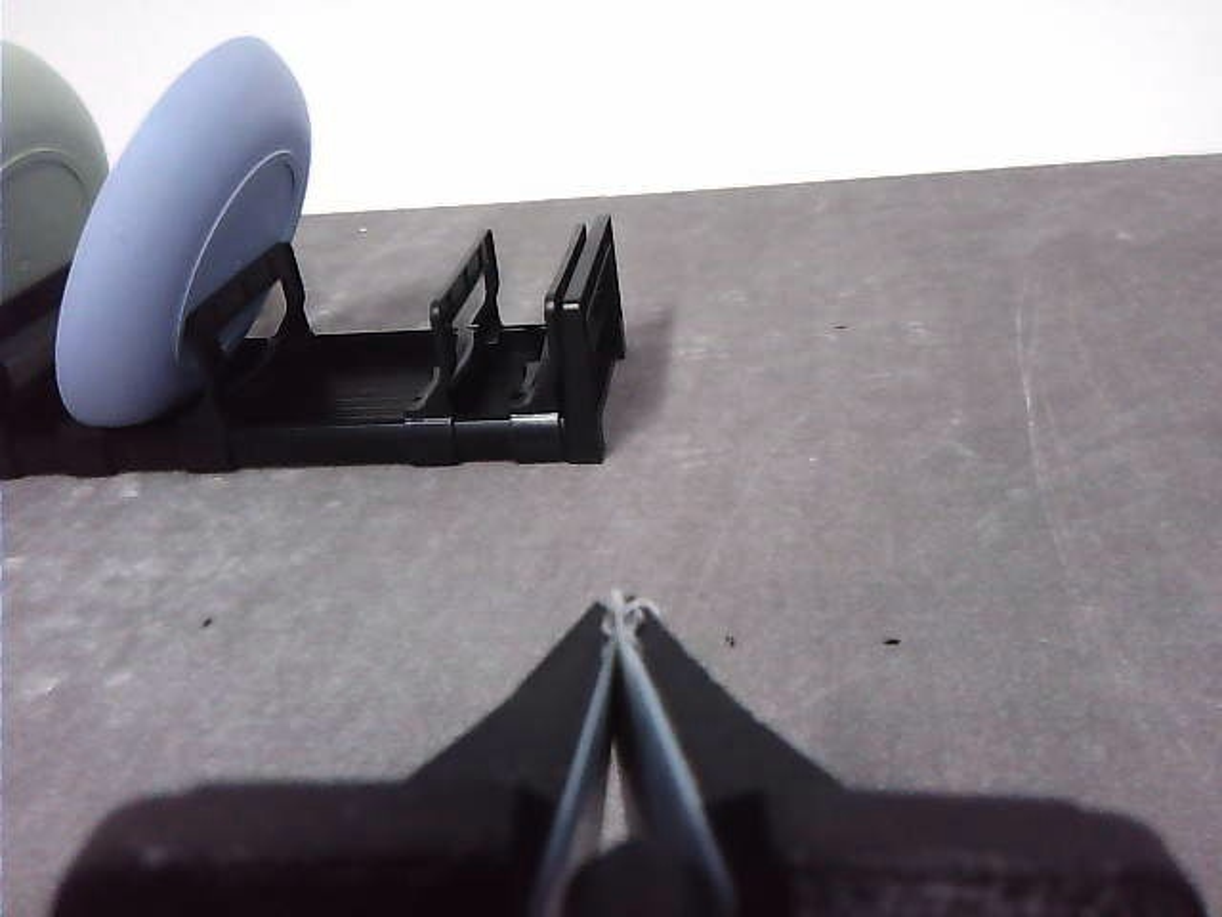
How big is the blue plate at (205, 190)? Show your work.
True size ≈ 18.2 cm
Edge pixels: (73, 414), (286, 65)
Size in pixels = sqrt((286 - 73)^2 + (414 - 65)^2) = 409 px
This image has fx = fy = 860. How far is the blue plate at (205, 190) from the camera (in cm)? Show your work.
Depth = focal length * true size / size in pixels = 860 * 18.2 / 409 = 38.3 cm
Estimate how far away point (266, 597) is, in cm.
33.5
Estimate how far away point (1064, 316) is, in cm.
46.9
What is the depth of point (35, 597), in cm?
34.8
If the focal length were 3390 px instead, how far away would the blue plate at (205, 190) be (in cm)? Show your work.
Depth = focal length * true size / size in pixels = 3390 * 18.2 / 409 = 150.9 cm
